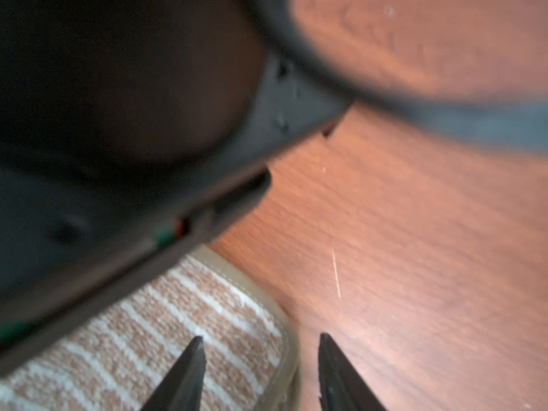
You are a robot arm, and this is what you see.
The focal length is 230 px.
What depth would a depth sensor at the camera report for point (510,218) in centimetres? 13.3
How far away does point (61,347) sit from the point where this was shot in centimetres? 11.1
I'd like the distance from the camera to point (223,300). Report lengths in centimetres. 11.9
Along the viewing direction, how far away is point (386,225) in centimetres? 13.1
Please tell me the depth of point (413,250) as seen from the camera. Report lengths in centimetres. 12.8
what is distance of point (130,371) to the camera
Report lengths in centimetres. 11.0
